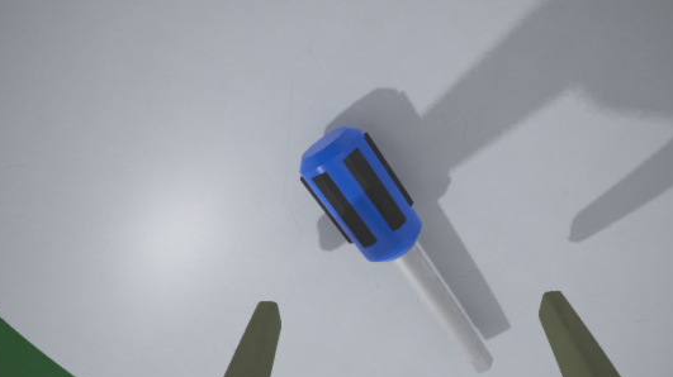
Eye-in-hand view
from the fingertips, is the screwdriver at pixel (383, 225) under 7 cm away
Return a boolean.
True
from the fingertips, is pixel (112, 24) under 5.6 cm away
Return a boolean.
False
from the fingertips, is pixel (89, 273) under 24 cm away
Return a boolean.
True
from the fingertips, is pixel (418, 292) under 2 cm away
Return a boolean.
True
